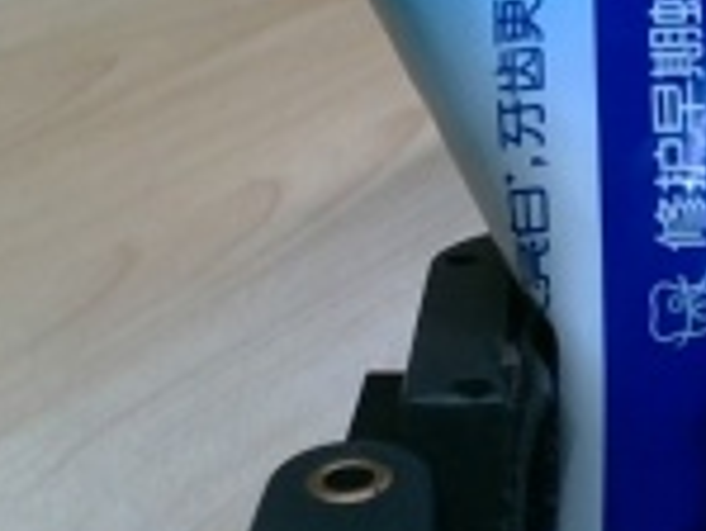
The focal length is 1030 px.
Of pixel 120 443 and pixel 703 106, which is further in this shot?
pixel 120 443

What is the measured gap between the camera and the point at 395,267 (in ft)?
0.925

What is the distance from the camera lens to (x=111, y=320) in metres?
0.273

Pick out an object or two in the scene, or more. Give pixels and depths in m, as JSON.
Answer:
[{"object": "tube", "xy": [651, 120], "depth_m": 0.075}]

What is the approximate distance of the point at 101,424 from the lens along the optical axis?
0.259 metres

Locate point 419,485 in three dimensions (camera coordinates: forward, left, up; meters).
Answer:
(0.070, -0.005, -0.015)

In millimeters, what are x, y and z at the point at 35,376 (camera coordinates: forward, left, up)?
(265, 76, -27)

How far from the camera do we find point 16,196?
29.2 cm

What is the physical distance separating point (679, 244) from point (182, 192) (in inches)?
8.97

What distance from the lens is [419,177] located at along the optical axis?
297mm

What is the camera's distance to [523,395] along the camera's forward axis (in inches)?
3.19

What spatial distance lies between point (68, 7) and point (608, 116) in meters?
0.279

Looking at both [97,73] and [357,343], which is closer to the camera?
[357,343]

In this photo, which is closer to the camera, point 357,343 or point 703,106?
point 703,106

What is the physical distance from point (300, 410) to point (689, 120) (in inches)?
7.72

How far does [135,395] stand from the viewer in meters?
0.263

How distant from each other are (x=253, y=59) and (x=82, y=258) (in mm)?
80

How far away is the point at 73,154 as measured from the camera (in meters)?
0.299
